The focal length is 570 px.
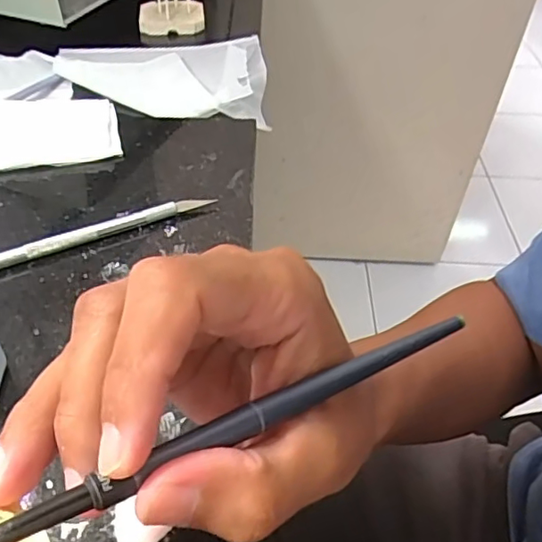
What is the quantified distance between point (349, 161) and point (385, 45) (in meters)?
0.236

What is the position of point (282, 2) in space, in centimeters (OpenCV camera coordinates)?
(1.3, -44.1, 99.5)

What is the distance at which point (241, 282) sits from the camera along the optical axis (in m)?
0.141

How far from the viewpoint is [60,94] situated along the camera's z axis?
18.96 inches

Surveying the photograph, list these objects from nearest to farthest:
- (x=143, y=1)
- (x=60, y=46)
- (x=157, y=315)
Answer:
(x=157, y=315) → (x=60, y=46) → (x=143, y=1)

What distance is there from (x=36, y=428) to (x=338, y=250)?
131.4 cm

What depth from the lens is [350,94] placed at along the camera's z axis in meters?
1.183

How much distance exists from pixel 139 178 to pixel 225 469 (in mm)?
262

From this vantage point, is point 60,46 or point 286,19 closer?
point 60,46

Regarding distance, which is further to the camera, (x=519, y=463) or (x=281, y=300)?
(x=519, y=463)

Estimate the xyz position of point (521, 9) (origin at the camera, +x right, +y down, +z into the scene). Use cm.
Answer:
(44.7, -46.8, 113.8)

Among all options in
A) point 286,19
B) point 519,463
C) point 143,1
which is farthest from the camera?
point 286,19

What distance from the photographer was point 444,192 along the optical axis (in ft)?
4.463

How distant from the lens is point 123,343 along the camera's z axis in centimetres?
12.5

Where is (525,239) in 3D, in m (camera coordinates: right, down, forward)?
(0.744, -0.085, 1.788)

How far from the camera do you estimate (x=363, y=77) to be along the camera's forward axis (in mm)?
1176

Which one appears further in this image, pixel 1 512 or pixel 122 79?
pixel 122 79

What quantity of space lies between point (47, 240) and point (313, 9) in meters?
0.893

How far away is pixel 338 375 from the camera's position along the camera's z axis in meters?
0.163

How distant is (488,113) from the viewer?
4.043ft

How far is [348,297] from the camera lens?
148.1 centimetres

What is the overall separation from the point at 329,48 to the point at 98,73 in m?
0.706

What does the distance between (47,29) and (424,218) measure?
3.393 ft
